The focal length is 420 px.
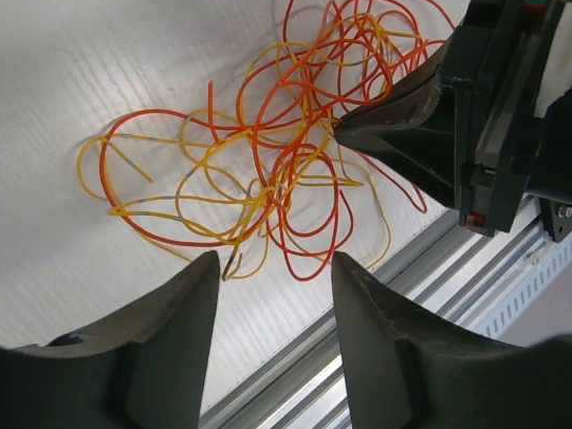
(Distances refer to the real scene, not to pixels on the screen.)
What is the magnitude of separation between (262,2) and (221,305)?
167 mm

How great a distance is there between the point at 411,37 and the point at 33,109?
221mm

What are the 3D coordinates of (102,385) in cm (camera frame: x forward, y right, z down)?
(5.3, -2.4, 2.2)

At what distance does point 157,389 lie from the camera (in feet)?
0.249

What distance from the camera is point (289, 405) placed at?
288mm

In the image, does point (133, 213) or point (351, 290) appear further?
point (133, 213)

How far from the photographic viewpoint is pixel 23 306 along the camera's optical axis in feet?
0.612

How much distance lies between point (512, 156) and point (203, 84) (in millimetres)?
143

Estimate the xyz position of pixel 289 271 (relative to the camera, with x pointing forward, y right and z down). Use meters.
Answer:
(0.261, 0.002, 0.035)

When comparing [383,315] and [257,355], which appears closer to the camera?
[383,315]

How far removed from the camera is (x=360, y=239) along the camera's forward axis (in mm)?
286

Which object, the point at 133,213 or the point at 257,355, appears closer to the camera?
the point at 133,213

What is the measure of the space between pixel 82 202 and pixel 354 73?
0.169 metres

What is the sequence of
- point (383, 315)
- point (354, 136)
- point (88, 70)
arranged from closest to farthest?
point (383, 315) < point (88, 70) < point (354, 136)

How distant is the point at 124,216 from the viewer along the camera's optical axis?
201 mm

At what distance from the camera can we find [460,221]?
192 millimetres

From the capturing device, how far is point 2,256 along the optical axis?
0.582ft

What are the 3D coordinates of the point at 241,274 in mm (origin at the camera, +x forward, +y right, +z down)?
(243, -26, 35)

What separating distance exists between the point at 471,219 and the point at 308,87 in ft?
0.375

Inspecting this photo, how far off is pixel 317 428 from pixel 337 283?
220 millimetres

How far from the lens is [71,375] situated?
46 mm

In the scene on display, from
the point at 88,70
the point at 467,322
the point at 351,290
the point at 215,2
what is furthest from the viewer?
the point at 467,322

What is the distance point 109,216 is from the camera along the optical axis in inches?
7.76
